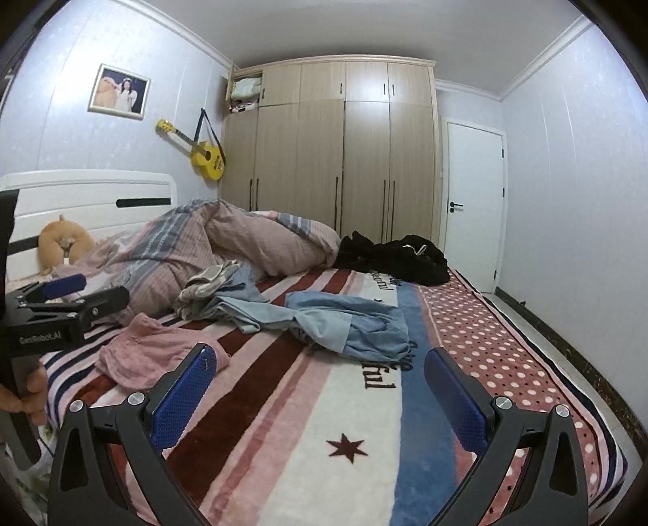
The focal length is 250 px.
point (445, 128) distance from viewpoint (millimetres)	2217
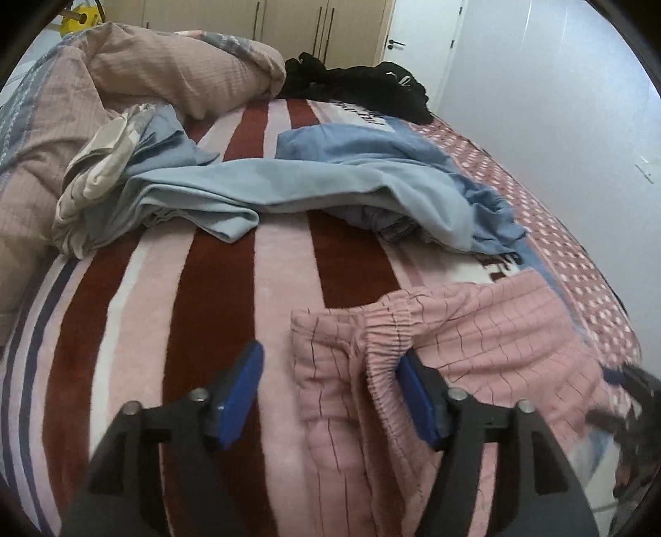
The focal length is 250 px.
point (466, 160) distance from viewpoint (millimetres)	571
